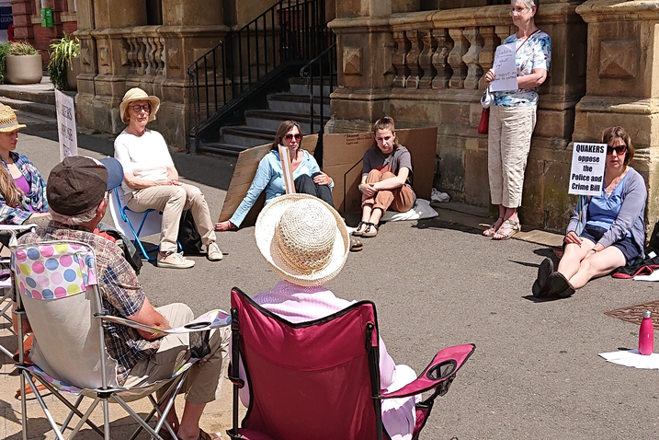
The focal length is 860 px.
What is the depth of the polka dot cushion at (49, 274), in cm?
329.1
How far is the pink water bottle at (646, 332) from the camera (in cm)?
489.1
